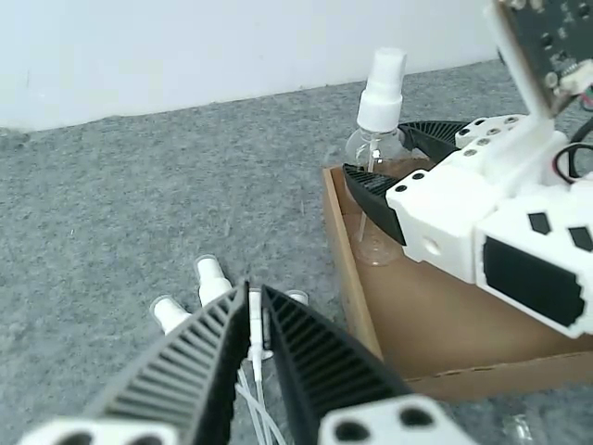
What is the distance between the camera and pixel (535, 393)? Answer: I'd say 25.1 cm.
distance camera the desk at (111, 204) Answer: Roughly 38.1 cm from the viewpoint.
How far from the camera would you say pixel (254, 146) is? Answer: Its depth is about 42.7 cm.
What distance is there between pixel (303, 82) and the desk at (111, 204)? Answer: Roughly 25.7 cm in a straight line.
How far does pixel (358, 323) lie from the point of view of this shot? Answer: 24.2 cm or so.
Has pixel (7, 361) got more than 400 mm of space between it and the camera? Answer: no
